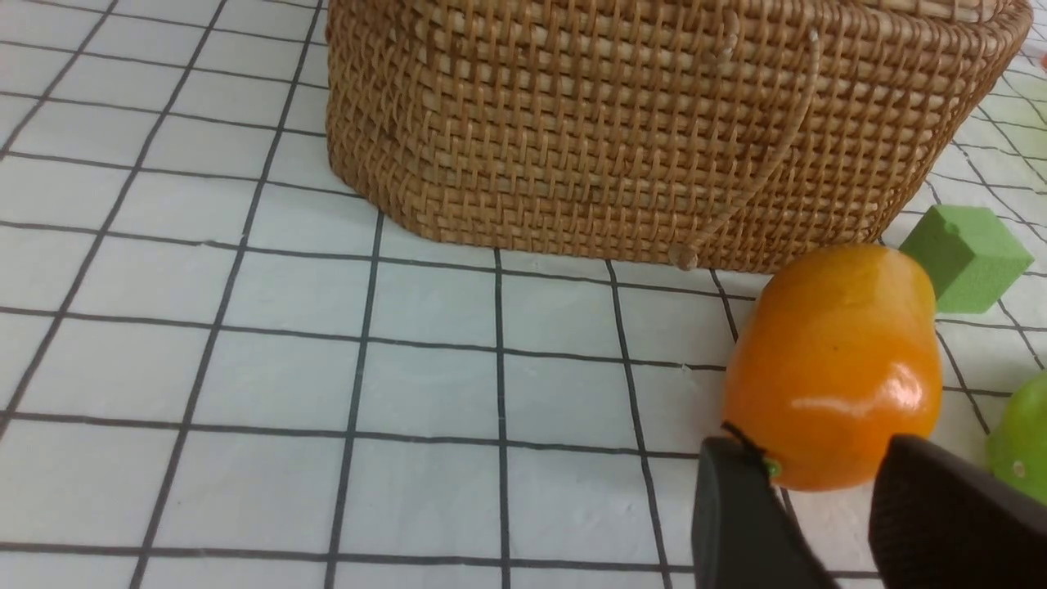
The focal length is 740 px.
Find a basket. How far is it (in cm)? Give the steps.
Location: (613, 123)
Edges: (326, 136), (953, 136)
Apparent size = 953 - 326 = 627 px
True size ~ 25.5 cm
Depth = focal length * true size / apparent size = 740 * 25.5 / 627 = 30.1 cm
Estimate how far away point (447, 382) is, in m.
0.263
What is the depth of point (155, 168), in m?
0.313
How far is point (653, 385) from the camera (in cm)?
27.9
